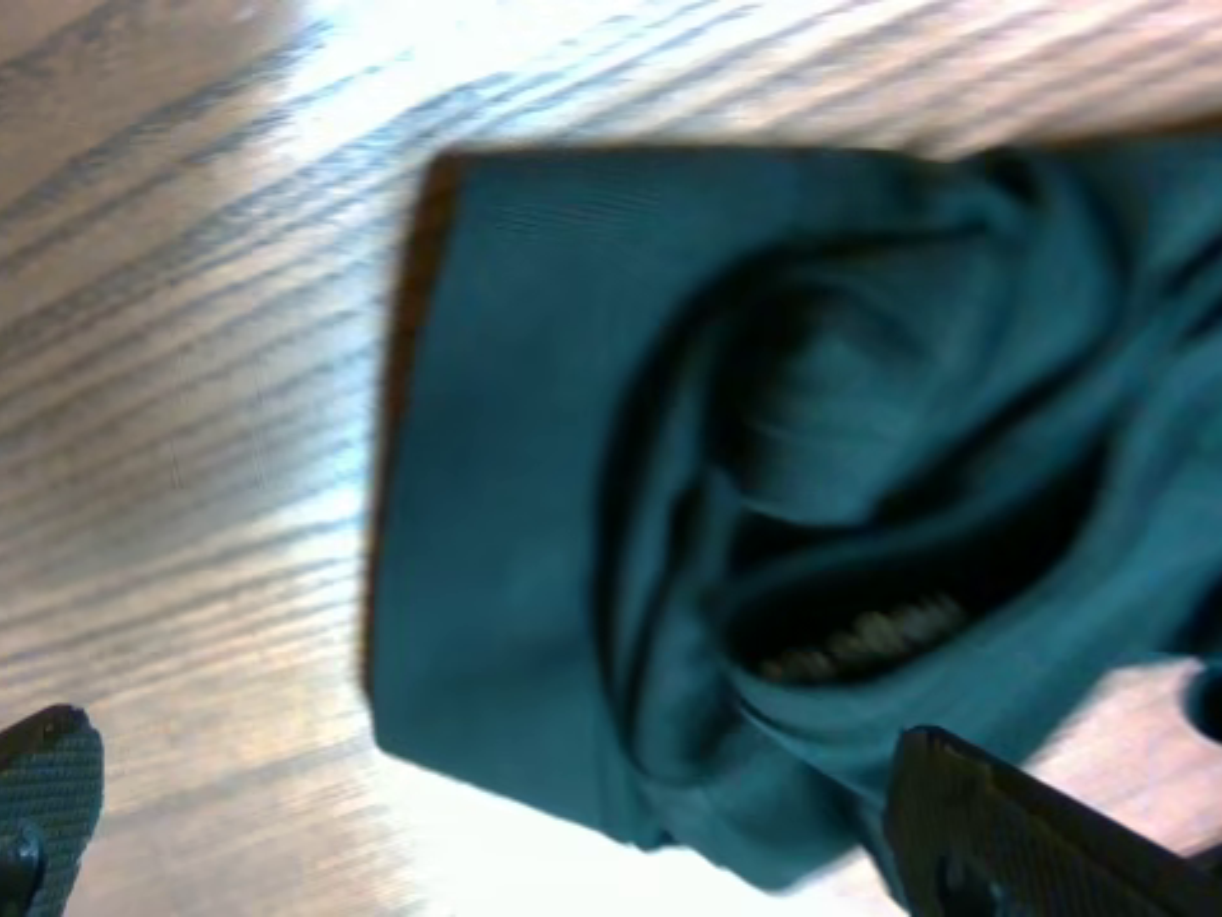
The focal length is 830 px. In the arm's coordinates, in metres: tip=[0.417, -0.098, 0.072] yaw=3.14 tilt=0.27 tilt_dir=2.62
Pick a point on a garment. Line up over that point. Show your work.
Garment: at (849, 454)
Going straight down, the gripper lands at: (400, 412)
Offset right in the picture ≈ 0.073 m
Offset up in the picture ≈ 0.003 m
Picture right, in the arm's axes = (cos(yaw), sin(yaw)) = (cos(3.14), sin(3.14)) = (-1.000, 0.002)
Picture up, in the arm's axes = (-sin(yaw), cos(yaw)) = (-0.002, -1.000)
Move = offset right · picture right + offset up · picture up = 0.073 · (-1.000, 0.002) + 0.003 · (-0.002, -1.000) = (-0.073, -0.003) m
Goal = tip + move = (0.417, -0.098) + (-0.073, -0.003) = (0.344, -0.101) m
Distance to move = √((-0.073)² + (-0.003)²) = 0.073 m
Lined up to begin with (within 0.02 m)? 0.073 ≥ 0.02, so no
